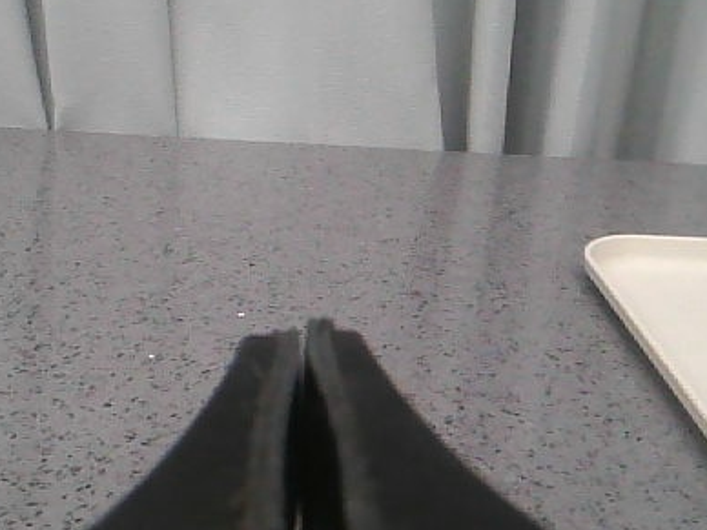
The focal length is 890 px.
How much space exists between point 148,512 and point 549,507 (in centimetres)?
22.2

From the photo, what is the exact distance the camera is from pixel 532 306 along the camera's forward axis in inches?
15.88

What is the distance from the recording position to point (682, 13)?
0.630 m

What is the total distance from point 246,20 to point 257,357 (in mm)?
526

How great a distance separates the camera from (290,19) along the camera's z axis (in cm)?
59.5

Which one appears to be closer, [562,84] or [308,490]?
[308,490]

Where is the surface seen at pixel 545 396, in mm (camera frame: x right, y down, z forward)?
(69, 47, 333)

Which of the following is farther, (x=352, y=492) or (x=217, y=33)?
(x=217, y=33)

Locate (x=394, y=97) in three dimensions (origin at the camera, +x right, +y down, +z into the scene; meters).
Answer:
(0.029, -0.117, 0.617)

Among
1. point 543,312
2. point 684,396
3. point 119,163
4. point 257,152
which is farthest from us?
point 257,152

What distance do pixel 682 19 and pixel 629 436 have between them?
1.365ft

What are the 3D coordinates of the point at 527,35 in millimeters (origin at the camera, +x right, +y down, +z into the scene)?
(124, -164, 636)

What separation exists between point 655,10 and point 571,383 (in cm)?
39.5

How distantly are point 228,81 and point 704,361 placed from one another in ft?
1.221

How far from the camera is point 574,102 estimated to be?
2.090 ft

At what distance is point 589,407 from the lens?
328mm

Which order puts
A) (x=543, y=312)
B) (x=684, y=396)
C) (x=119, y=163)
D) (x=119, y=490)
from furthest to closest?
(x=119, y=163)
(x=543, y=312)
(x=684, y=396)
(x=119, y=490)

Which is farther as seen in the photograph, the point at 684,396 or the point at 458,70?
the point at 458,70

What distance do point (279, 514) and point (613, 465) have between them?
23.7cm

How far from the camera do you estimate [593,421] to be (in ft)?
1.048

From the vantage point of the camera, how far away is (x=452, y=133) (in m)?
0.647

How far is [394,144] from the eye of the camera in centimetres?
63.1

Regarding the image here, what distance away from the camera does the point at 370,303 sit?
1.291 ft
